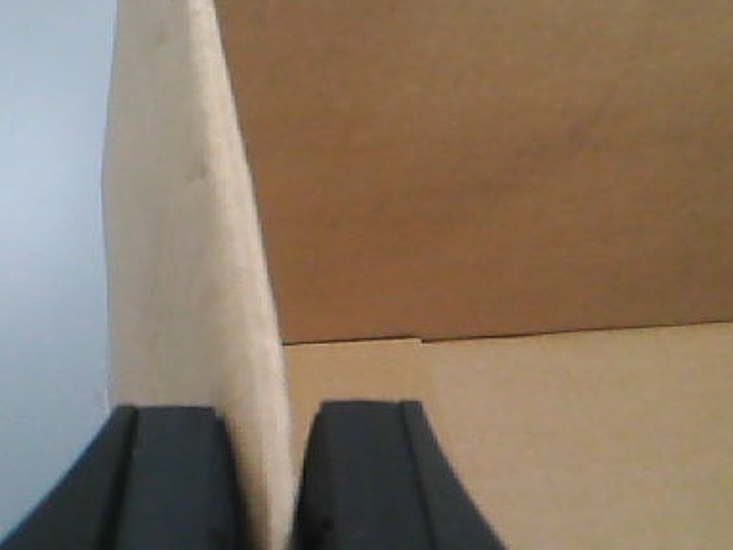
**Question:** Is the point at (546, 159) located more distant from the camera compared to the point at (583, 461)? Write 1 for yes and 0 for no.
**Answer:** 0

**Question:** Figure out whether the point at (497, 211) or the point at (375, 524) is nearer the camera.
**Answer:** For the point at (375, 524) versus the point at (497, 211), closer to the camera is the point at (375, 524).

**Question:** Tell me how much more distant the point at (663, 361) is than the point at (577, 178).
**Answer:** Taking the point at (577, 178) as the reference, the point at (663, 361) is farther away by 9.6 cm.

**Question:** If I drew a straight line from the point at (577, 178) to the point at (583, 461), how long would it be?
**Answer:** The vector from the point at (577, 178) to the point at (583, 461) has a length of 12.0 cm.

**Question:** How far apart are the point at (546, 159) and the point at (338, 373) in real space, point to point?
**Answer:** The actual distance between the point at (546, 159) and the point at (338, 373) is close to 12.0 cm.

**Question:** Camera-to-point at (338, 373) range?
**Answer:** The picture puts the point at (338, 373) at a depth of 37.4 cm.

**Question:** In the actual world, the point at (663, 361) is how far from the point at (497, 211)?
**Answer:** The direct distance between the point at (663, 361) and the point at (497, 211) works out to 13.5 cm.

